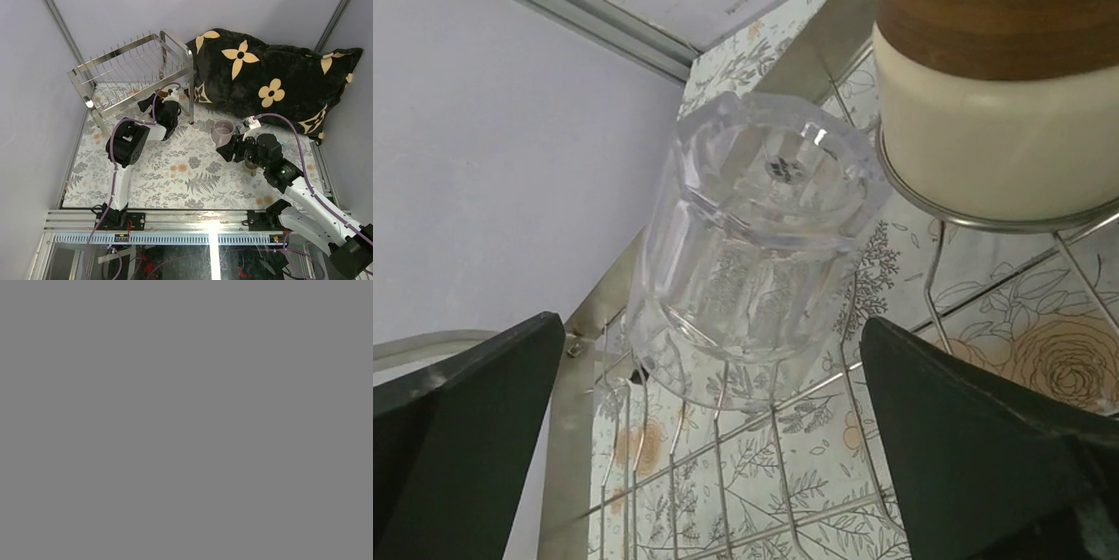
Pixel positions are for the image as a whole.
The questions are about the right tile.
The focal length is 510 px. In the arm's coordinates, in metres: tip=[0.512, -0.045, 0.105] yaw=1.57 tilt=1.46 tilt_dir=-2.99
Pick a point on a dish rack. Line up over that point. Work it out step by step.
Dish rack: at (720, 465)
Spot straight below the gripper: (754, 339)
Error right in the image: about -0.132 m
Error up in the image: about -0.018 m
Image right, in the arm's axes = (cos(yaw), sin(yaw)) = (cos(1.57), sin(1.57)) = (0.001, 1.000)
Image up, in the arm's axes = (-sin(yaw), cos(yaw)) = (-1.000, 0.001)
Move = error right * image right + error up * image up = -0.132 * (0.001, 1.000) + (-0.018) * (-1.000, 0.001) = (0.018, -0.132) m
Target = tip + move = (0.512, -0.045) + (0.018, -0.132) = (0.530, -0.177) m
Distance to move = sqrt(0.018^2 + (-0.132)^2) = 0.133 m
Lined up before the move (within 0.02 m)? 0.133 >= 0.02, so no
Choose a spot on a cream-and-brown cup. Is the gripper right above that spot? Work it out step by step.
Cream-and-brown cup: at (1000, 76)
Spot straight below the gripper: (754, 339)
Error right in the image: about 0.092 m
Error up in the image: about 0.025 m
Image right, in the arm's axes = (cos(yaw), sin(yaw)) = (cos(1.57), sin(1.57)) = (0.001, 1.000)
Image up, in the arm's axes = (-sin(yaw), cos(yaw)) = (-1.000, 0.001)
Move = error right * image right + error up * image up = 0.092 * (0.001, 1.000) + 0.025 * (-1.000, 0.001) = (-0.025, 0.092) m
Target = tip + move = (0.512, -0.045) + (-0.025, 0.092) = (0.487, 0.047) m
Distance to move = sqrt((-0.025)^2 + 0.092^2) = 0.095 m
Lined up (within 0.02 m)? 0.095 >= 0.02, so no
